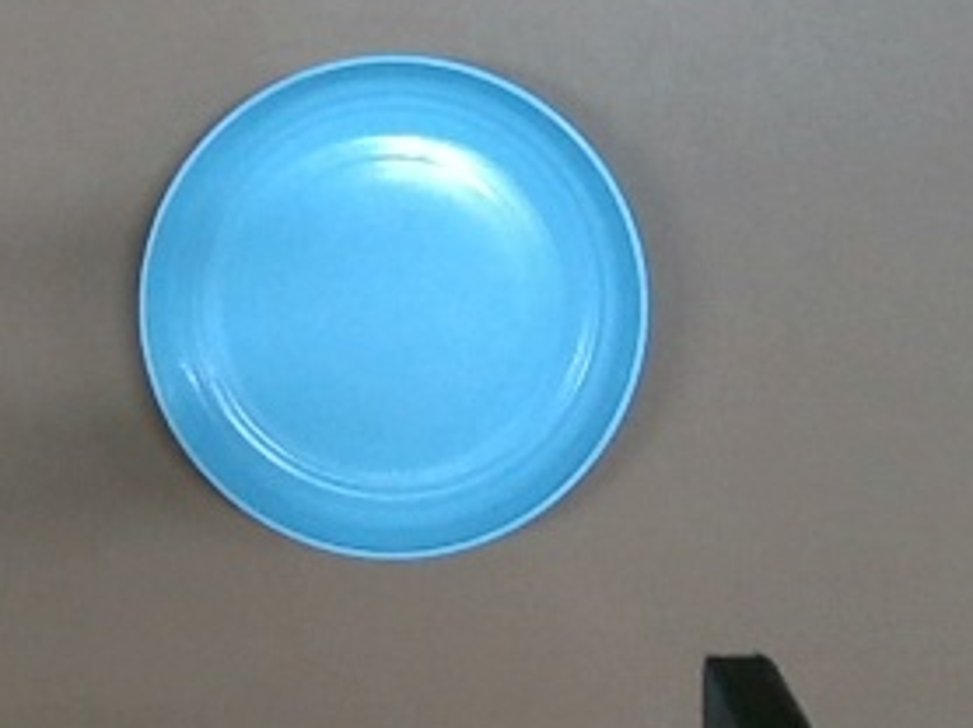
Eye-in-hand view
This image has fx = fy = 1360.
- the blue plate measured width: 0.199 m
